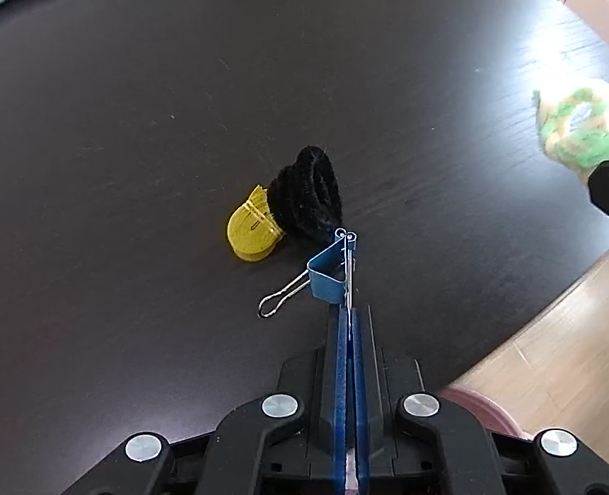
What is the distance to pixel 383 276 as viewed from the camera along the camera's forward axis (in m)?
0.178

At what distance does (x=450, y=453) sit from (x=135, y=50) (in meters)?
0.256

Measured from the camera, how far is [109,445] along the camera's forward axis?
5.72 inches

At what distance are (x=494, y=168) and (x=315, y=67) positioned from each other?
11.1cm

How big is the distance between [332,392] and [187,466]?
33 mm

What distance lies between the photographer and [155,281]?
0.568ft

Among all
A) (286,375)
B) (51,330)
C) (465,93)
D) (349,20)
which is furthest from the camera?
(349,20)

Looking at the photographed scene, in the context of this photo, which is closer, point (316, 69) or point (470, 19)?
point (316, 69)

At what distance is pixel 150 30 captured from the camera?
0.772 ft

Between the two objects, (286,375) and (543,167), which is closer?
(286,375)

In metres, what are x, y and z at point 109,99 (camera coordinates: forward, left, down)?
(0.212, 0.109, -0.078)

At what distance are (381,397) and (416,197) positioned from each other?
128 millimetres

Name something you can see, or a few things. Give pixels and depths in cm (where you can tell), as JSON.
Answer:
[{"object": "blue binder clip", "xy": [327, 276]}, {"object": "black fuzzy coil", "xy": [308, 191], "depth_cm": 16.1}, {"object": "black table", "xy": [131, 53], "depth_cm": 22.7}, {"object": "yellow roll", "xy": [253, 230], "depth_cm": 17.0}]

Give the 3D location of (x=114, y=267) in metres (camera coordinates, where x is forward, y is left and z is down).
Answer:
(0.175, 0.082, 0.010)

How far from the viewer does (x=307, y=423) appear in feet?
0.262

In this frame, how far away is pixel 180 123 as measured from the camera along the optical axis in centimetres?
20.6

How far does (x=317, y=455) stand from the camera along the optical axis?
74 millimetres

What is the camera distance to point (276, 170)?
0.197 meters
